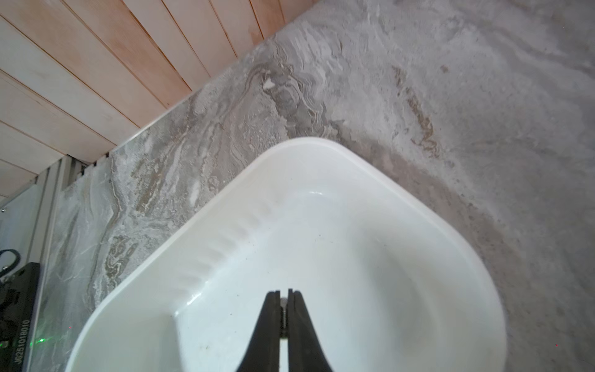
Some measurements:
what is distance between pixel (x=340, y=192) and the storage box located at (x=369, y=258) 55 mm
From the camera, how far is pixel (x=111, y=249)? 268 mm
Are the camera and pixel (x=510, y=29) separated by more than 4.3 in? yep
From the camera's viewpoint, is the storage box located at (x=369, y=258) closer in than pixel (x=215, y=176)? yep
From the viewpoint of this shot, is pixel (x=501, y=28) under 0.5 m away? yep
